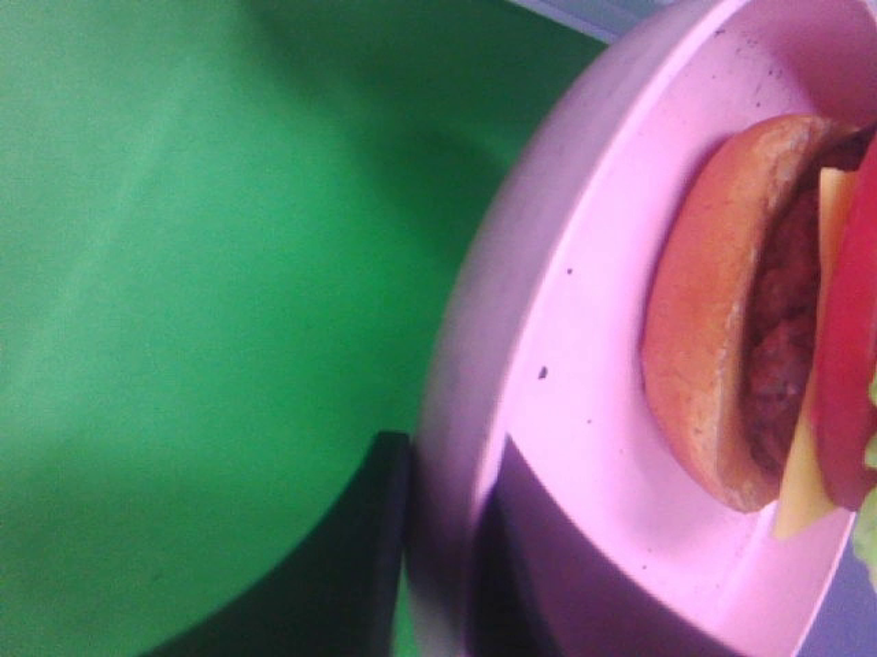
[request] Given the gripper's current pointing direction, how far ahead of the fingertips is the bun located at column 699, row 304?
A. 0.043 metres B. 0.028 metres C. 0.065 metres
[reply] A. 0.043 metres
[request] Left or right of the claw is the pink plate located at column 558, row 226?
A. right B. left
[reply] A. right
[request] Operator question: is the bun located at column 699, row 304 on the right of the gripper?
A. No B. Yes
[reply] B. Yes
